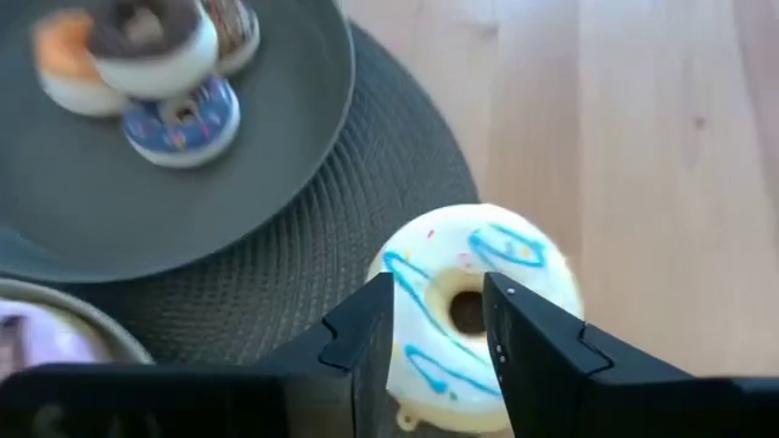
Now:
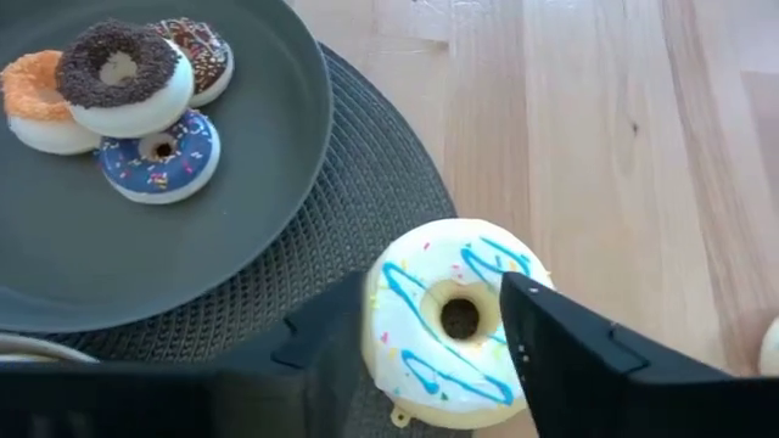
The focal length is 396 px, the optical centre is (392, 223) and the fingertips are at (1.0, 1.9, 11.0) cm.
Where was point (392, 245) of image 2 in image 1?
[407, 224]
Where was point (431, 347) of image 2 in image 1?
[437, 342]
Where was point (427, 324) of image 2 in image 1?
[433, 317]
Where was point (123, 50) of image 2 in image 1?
[150, 8]
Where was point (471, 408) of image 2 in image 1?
[483, 409]
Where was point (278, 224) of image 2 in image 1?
[289, 191]
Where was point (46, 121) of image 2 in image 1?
[76, 81]
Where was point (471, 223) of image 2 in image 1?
[483, 208]
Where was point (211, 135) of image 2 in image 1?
[231, 102]
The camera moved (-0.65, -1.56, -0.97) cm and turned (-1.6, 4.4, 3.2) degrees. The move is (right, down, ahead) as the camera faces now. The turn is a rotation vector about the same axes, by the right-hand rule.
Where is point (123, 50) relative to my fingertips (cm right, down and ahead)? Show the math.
Match in image 1: (150, 8)
Lens distortion: small
Without the rotation = (150, 8) rotated by (1.6, -4.4, -3.2) degrees = (89, -3)
Shift in y = -3 - 50 = -53 px
Pixels from centre = -3 - 223 = -226 px
Depth = (focal length * move down - pixels from centre * move ahead) / shift = (396 * (-1.56) - (-226) * (-0.97)) / (-53) = (-617.76 - 219.22) / (-53) = -836.98 / (-53) = 15.8 cm
Right of the camera: about -10.9 cm
Down from the camera: about -7.0 cm
From the fingertips = (right, down, depth) - fingertips = (-10.9, -7.0, 15.8) - (1.0, 1.9, 11.0) = (-11.9, -8.9, 4.8) cm
If I closed now, would that point be between the fingertips? no
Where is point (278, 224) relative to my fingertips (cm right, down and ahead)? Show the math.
Match in image 1: (289, 191)
Lens distortion: small
Without the rotation = (289, 191) rotated by (1.6, -4.4, -3.2) degrees = (254, 186)
Shift in y = 186 - 224 = -38 px
Pixels from centre = 186 - 223 = -37 px
Depth = (focal length * move down - pixels from centre * move ahead) / shift = (396 * (-1.56) - (-37) * (-0.97)) / (-38) = (-617.76 - 35.89) / (-38) = -653.65 / (-38) = 17.2 cm
Right of the camera = (x - centre x) * depth / focal length = (278 - 392) * 17.2 / 396 = -5.0 cm
Down from the camera = (y - centre y) * depth / focal length = (224 - 223) * 17.2 / 396 = 0.0 cm
From the fingertips = (right, down, depth) - fingertips = (-5.0, 0.0, 17.2) - (1.0, 1.9, 11.0) = (-6.0, -1.9, 6.2) cm
If I closed now, would that point be between the fingertips? no
